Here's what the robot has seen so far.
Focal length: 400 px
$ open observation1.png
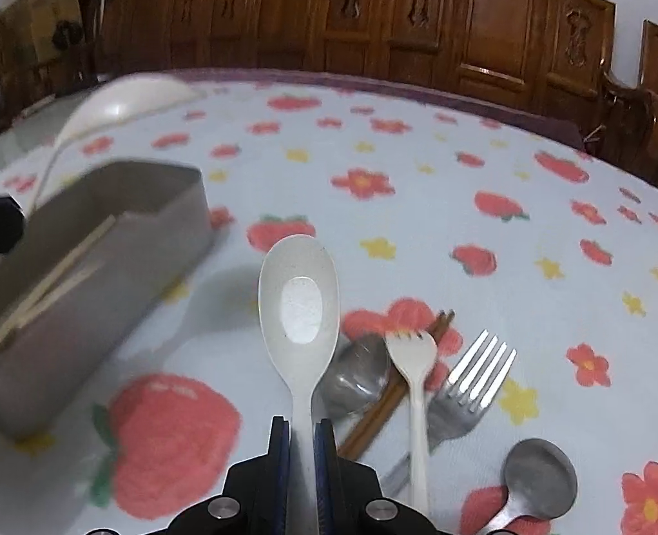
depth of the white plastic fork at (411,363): 17.9 cm.
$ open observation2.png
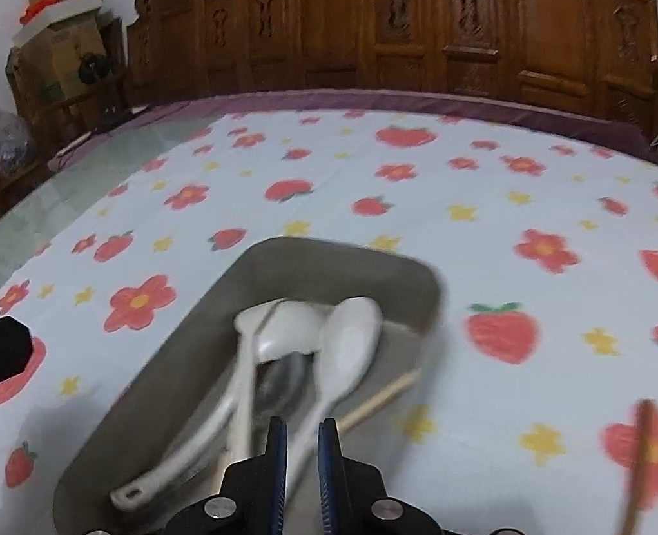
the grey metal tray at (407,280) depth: 22.0 cm.
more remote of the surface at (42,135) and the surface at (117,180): The surface at (42,135).
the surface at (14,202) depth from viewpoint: 131.6 cm.
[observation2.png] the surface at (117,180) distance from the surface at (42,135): 128.8 cm.
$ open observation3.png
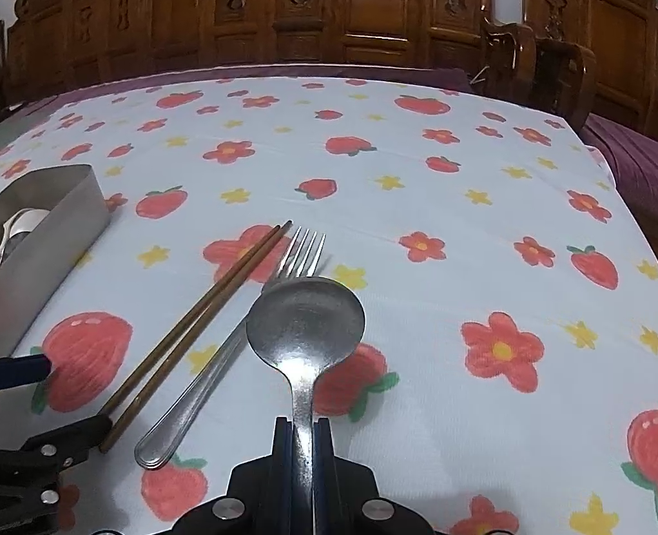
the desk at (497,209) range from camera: 33.0 cm.
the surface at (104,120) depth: 56.3 cm.
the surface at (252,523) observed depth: 6.9 cm.
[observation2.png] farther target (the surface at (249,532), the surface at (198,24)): The surface at (198,24).
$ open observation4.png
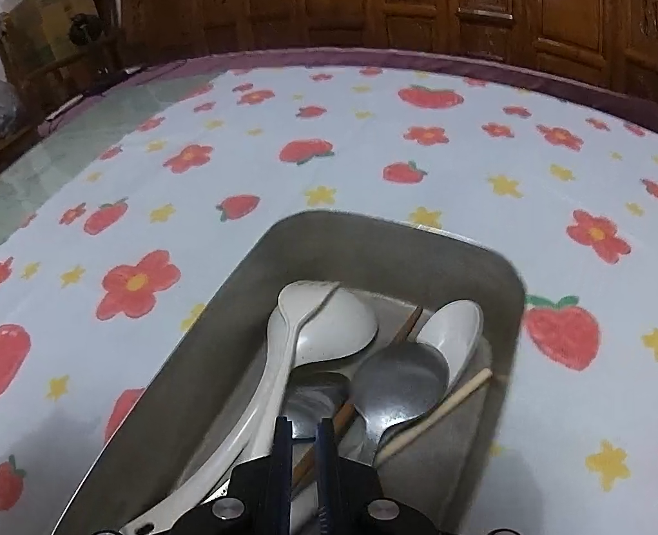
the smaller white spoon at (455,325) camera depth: 17.8 cm.
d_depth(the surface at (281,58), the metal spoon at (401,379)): 91.4 cm.
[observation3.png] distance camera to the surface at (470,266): 27.2 cm.
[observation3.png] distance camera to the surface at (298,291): 15.2 cm.
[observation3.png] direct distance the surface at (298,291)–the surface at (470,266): 16.5 cm.
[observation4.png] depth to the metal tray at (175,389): 14.8 cm.
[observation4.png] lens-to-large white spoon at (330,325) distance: 18.5 cm.
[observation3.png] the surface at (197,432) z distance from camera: 18.0 cm.
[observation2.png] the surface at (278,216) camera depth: 37.8 cm.
